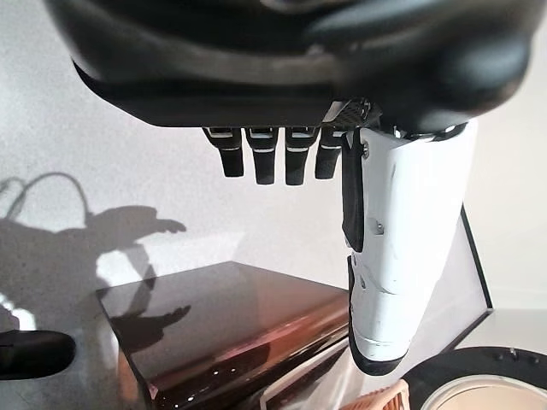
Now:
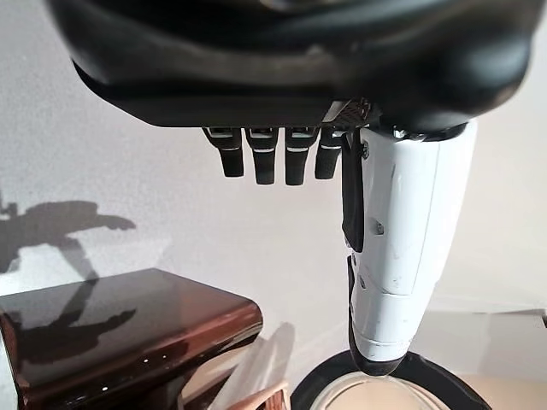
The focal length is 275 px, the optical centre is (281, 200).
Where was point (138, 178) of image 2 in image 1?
[211, 173]
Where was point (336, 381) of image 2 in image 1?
[443, 381]
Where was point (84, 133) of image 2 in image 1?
[160, 133]
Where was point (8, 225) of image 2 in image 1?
[104, 222]
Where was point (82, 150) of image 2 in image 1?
[160, 149]
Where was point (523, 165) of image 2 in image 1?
out of view
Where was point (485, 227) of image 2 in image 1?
out of view
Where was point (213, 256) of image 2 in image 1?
[284, 249]
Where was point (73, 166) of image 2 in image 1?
[153, 165]
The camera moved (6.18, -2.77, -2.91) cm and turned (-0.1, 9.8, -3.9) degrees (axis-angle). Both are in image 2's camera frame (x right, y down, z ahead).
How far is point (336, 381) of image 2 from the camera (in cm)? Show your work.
In image 1: (443, 381)
Lens distortion: small
Corrected for the turn = (443, 381) rotated by (0.1, -9.8, 3.9) degrees = (374, 375)
Shift in x = 374 − 336 = 38 px
Pixels from centre = 374 − 281 = 93 px
Depth = (focal length × move right − pixels from centre × move ahead) / shift = (275 × 6.18 − 93 × (-2.91)) / 38 = (1699.5 − (-270.63)) / 38 = 1970.13 / 38 = 51.8 cm
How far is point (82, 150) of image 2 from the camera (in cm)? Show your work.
In image 1: (160, 149)
Lens distortion: small
Corrected for the turn = (160, 149) rotated by (0.1, -9.8, 3.9) degrees = (103, 133)
Shift in x = 103 − 82 = 21 px
Pixels from centre = 103 − 281 = -178 px
Depth = (focal length × move right − pixels from centre × move ahead) / shift = (275 × 6.18 − (-178) × (-2.91)) / 21 = (1699.5 − 517.98) / 21 = 1181.52 / 21 = 56.3 cm
